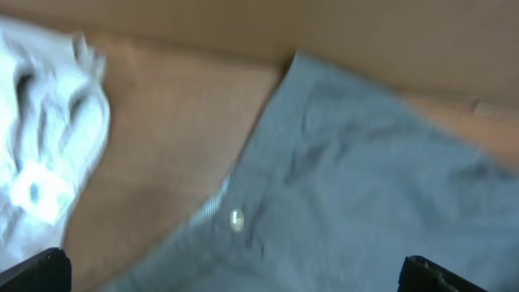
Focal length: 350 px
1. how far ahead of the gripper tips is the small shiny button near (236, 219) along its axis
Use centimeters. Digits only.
22.8
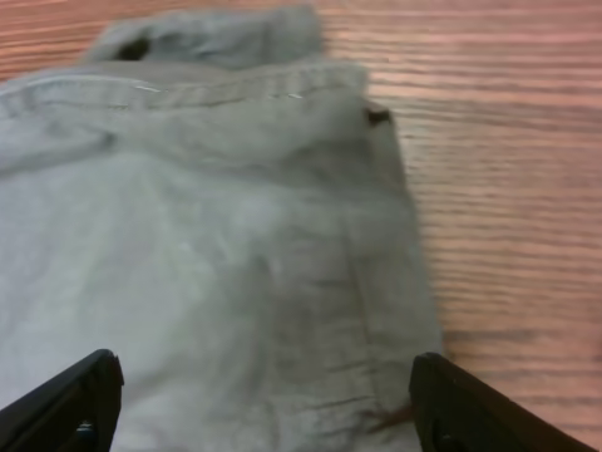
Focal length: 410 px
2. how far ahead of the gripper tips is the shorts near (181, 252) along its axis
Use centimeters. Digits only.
9.5
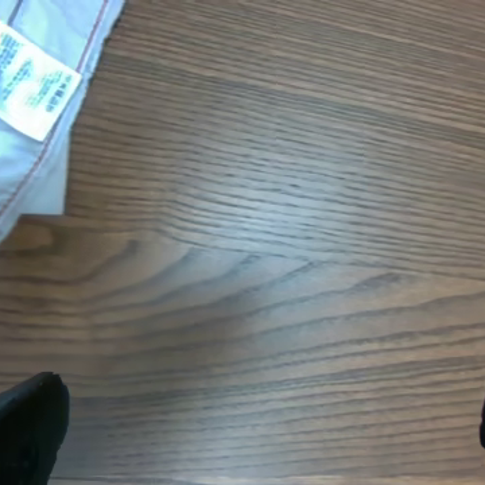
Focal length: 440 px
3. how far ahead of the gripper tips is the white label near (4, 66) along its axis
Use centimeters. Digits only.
12.6
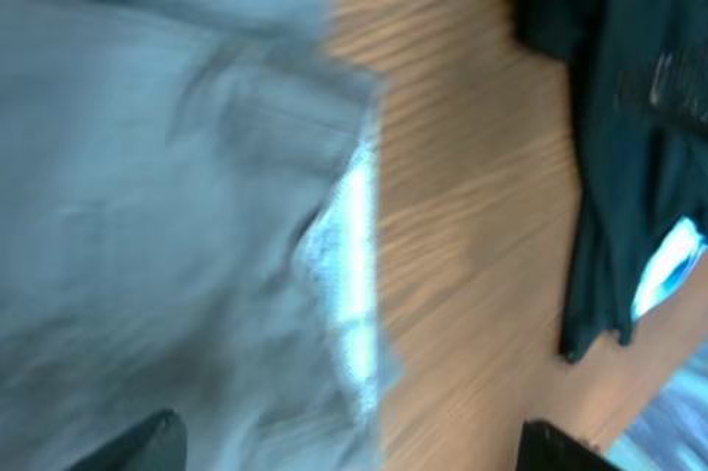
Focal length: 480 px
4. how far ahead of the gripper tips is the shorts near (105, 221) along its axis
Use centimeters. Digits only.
12.6
